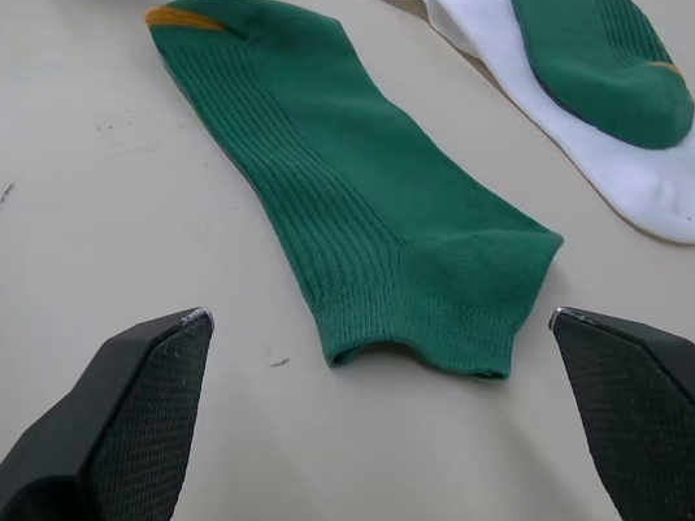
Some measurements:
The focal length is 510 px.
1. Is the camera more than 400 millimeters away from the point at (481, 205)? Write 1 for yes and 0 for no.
0
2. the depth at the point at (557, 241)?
17.9 centimeters.
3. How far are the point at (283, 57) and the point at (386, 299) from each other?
13.0 centimeters.
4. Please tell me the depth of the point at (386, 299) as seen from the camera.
16.0 centimeters.
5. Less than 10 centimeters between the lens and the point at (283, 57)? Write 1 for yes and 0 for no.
0
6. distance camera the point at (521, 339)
16.3 centimeters.
